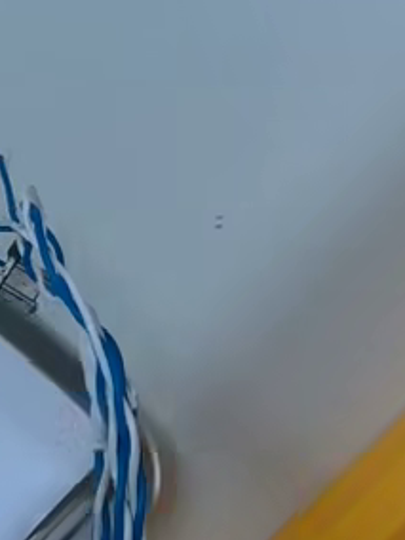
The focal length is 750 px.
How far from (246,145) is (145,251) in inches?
2.13

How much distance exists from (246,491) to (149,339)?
0.238ft

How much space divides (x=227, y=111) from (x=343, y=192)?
53mm

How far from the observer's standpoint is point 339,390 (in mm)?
295

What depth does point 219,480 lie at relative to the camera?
29.6 cm

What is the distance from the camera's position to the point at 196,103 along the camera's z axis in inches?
11.12

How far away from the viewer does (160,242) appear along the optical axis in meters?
0.29

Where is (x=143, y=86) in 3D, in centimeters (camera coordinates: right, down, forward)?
(-2.2, -6.7, 28.1)

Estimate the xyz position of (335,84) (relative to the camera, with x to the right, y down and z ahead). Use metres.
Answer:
(0.048, -0.067, 0.284)

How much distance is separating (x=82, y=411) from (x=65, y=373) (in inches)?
0.71

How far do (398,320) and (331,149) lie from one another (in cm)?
6.9

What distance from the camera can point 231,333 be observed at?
291mm

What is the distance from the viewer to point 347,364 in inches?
11.57

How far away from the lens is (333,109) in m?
0.28

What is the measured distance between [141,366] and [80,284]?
0.04m

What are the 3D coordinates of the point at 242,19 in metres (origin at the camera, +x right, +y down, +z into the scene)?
(0.014, -0.090, 0.281)

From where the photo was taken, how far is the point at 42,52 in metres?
0.28

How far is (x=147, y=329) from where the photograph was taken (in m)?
0.29
